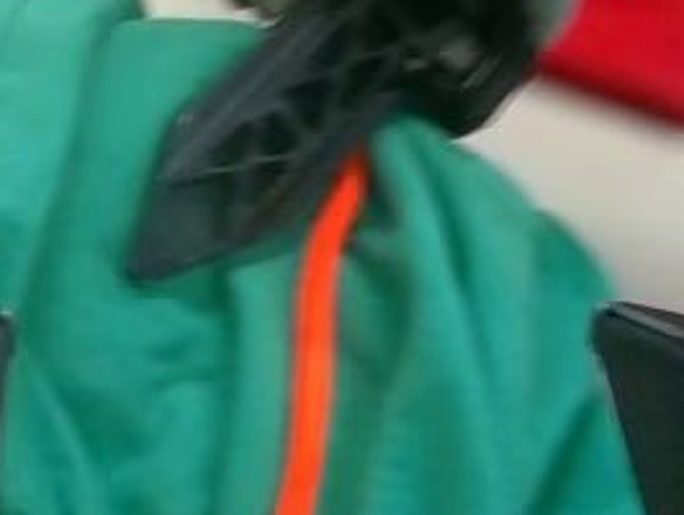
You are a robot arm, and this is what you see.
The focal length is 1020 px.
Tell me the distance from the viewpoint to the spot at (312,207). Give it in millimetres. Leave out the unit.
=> 197
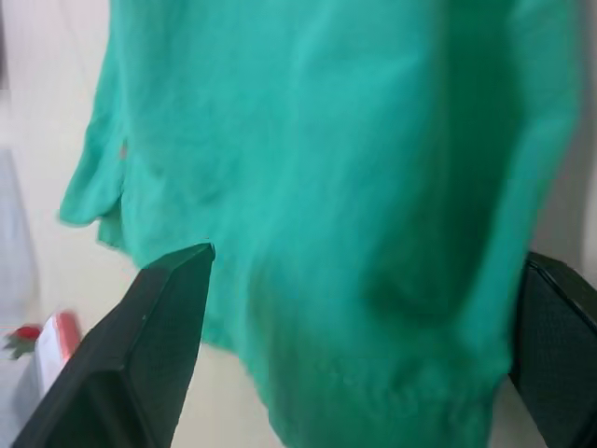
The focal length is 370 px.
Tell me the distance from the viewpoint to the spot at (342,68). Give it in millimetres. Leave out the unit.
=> 74
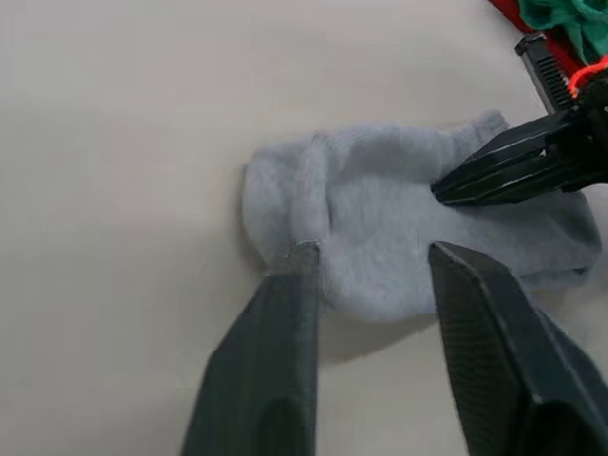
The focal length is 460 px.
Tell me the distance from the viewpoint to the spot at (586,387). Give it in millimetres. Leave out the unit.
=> 58
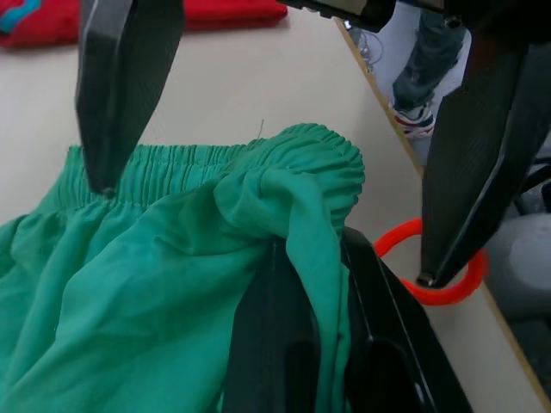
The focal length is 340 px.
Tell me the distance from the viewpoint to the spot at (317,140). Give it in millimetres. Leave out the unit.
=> 89
